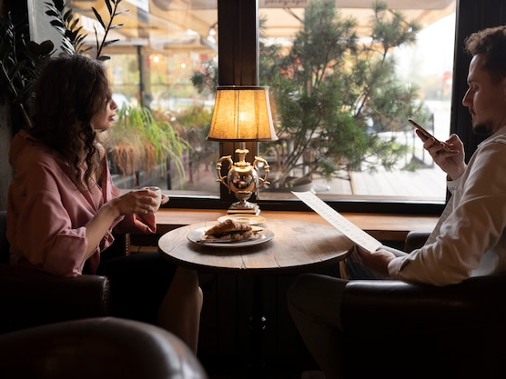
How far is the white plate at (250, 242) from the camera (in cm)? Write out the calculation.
Edges: (187, 237), (272, 238)
True size ≈ 31.3 cm
Apparent size = sqrt((272 - 187)^2 + (238 - 237)^2) = 85 px
Focal length ≈ 520 px
Depth = focal length * true size / apparent size = 520 * 31.3 / 85 = 191.5 cm
